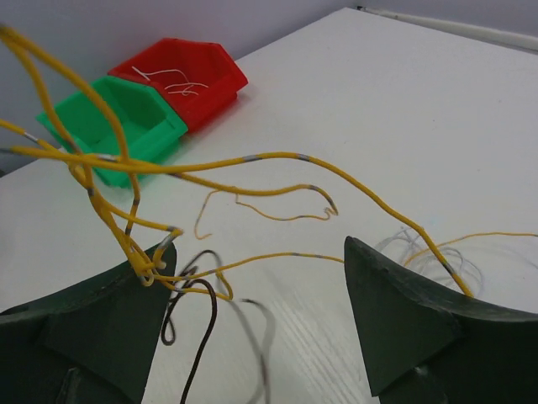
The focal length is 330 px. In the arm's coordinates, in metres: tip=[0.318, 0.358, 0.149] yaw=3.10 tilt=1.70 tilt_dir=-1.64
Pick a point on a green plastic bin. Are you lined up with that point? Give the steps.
Green plastic bin: at (148, 109)
Going straight down, the gripper lands at: (303, 360)
Error right in the image ≈ -0.182 m
Error up in the image ≈ 0.328 m
Image right, in the arm's axes = (cos(yaw), sin(yaw)) = (cos(3.10), sin(3.10)) = (-0.999, 0.042)
Image up, in the arm's axes = (-sin(yaw), cos(yaw)) = (-0.042, -0.999)
Move = error right * image right + error up * image up = -0.182 * (-0.999, 0.042) + 0.328 * (-0.042, -0.999) = (0.168, -0.335) m
Target = tip + move = (0.318, 0.358) + (0.168, -0.335) = (0.486, 0.023) m
Length of the move = sqrt(0.168^2 + (-0.335)^2) = 0.375 m
Lined up (within 0.02 m)? 0.375 >= 0.02, so no
